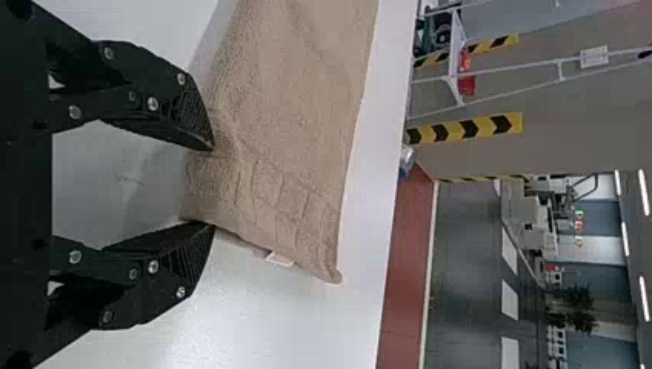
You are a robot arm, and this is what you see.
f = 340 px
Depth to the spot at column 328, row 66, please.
Approx. 33.8 cm.
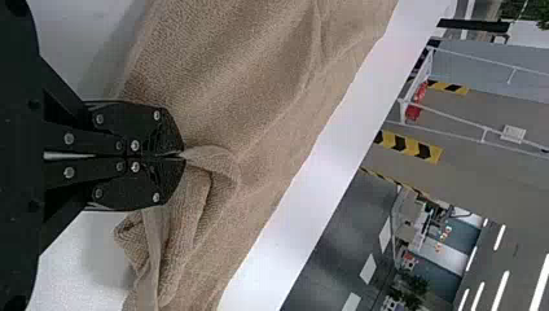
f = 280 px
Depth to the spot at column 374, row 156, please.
Approx. 263.6 cm.
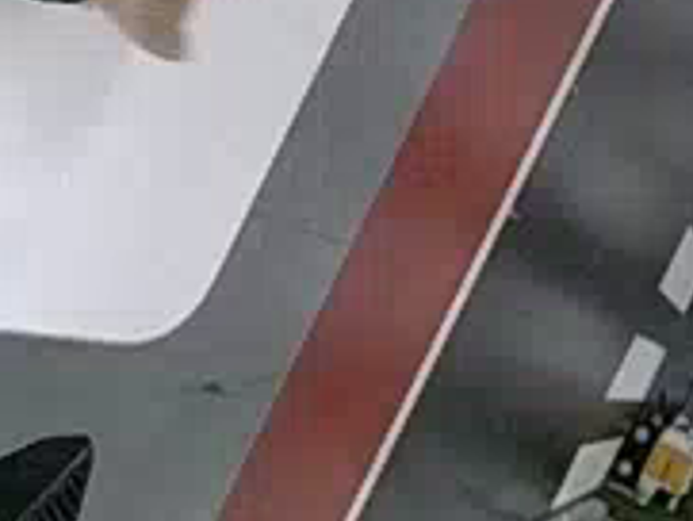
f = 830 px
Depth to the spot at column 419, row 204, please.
Approx. 242.4 cm.
